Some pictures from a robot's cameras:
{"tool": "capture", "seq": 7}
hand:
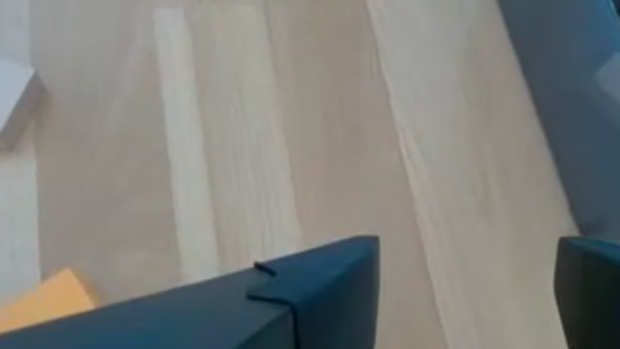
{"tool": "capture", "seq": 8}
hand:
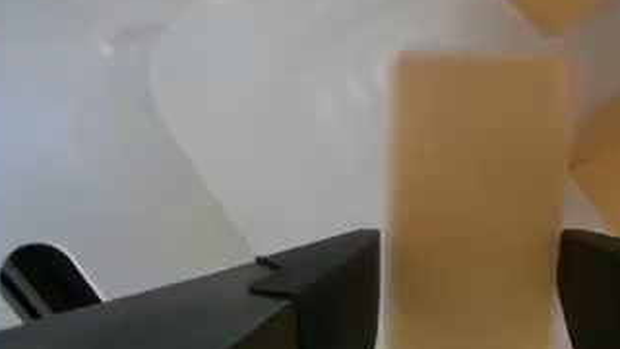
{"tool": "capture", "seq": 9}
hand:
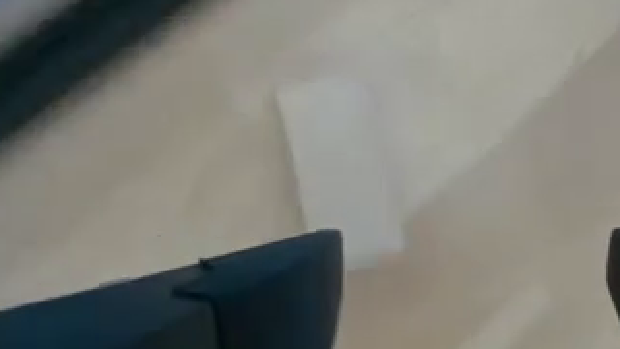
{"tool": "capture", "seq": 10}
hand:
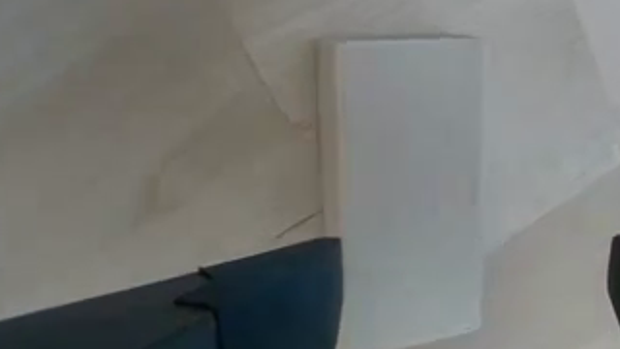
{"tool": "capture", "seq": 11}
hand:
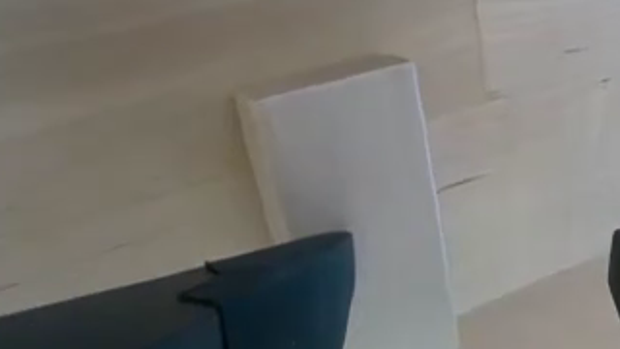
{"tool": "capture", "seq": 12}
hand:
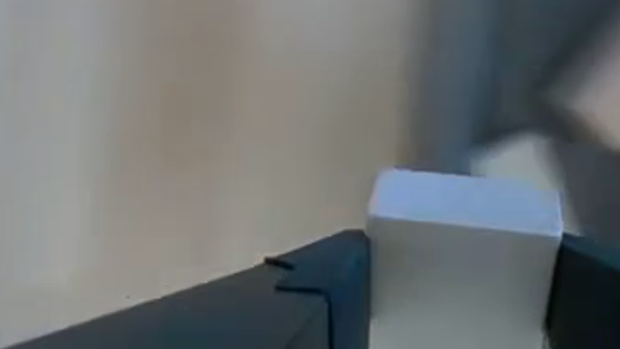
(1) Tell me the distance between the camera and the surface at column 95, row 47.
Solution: 23.5 centimetres
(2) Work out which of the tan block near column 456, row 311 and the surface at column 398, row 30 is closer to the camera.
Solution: The tan block near column 456, row 311
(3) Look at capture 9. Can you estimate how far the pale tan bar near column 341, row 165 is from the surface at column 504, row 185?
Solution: 6.3 centimetres
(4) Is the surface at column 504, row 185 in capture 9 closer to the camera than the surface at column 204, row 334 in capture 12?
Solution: No
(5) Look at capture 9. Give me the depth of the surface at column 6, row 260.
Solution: 21.2 centimetres
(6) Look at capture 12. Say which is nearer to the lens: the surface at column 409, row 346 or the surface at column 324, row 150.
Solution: The surface at column 409, row 346
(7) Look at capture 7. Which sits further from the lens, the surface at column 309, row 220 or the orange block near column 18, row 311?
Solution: The surface at column 309, row 220
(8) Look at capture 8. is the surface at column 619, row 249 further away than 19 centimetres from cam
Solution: No
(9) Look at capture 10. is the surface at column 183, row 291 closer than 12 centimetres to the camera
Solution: Yes
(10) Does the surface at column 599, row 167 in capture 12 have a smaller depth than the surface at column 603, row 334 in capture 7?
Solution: No
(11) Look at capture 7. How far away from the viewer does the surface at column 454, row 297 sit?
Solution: 25.5 centimetres
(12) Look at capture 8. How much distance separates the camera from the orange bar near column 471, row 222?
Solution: 9.8 centimetres
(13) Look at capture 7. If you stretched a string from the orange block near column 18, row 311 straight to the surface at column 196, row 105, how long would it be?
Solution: 10.3 centimetres
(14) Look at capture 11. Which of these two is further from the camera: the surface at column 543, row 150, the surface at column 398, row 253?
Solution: The surface at column 543, row 150
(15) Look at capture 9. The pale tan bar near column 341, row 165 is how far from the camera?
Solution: 20.8 centimetres
